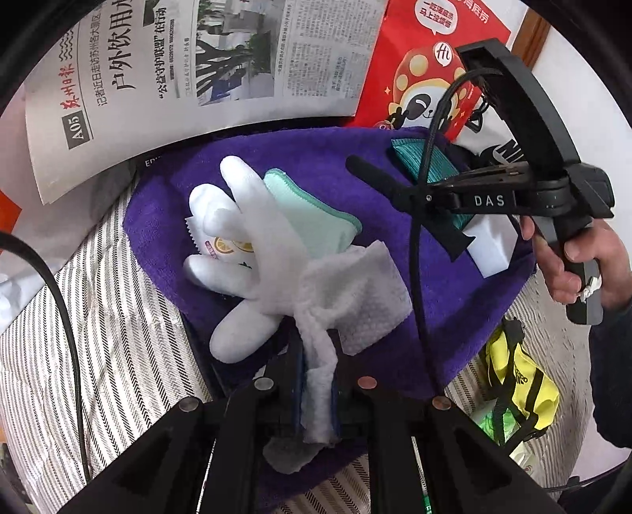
When the spot at pixel (471, 351) and the spot at pixel (213, 405) are compared by camera distance, the farther is the spot at pixel (471, 351).
The spot at pixel (125, 383) sits 3.8 in from the camera.
The range from the camera to the spot at pixel (115, 361) is 4.0 in.
The estimated depth of the spot at pixel (394, 210) from the camera is 7.9 in.
